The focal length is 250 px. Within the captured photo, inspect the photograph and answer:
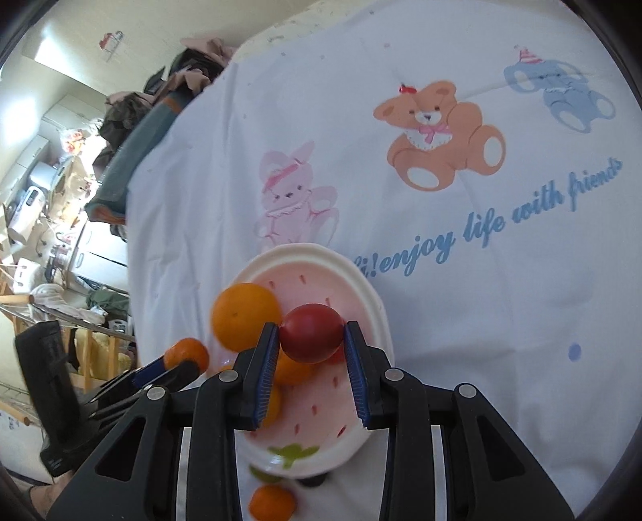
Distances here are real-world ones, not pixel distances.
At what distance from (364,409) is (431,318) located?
95 millimetres

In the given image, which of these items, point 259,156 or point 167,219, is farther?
point 167,219

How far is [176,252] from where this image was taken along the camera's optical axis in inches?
14.39

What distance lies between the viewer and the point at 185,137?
1.587 ft

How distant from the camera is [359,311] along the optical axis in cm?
16.8

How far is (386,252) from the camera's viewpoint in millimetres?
175

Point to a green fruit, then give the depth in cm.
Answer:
(265, 476), 15.2 cm

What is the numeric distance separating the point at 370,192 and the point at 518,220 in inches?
4.79

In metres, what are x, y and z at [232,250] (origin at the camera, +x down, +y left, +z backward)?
(-0.020, 0.095, -0.288)

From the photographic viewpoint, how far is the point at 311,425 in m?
0.17

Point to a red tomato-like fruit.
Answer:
(312, 333)

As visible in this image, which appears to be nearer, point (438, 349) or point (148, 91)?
point (438, 349)

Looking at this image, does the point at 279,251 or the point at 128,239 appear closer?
the point at 279,251

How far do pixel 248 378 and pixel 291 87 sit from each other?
422mm

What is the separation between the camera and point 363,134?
0.714 ft

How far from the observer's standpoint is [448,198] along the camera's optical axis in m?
0.15

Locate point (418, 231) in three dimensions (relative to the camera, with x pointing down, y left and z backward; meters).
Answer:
(-0.025, -0.076, -0.163)

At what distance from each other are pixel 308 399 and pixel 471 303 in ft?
0.47

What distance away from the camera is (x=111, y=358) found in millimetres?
1127

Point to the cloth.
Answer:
(227,493)

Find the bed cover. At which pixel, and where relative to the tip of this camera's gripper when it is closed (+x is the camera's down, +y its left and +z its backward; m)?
[502, 321], offset (-0.004, -0.111, 0.018)
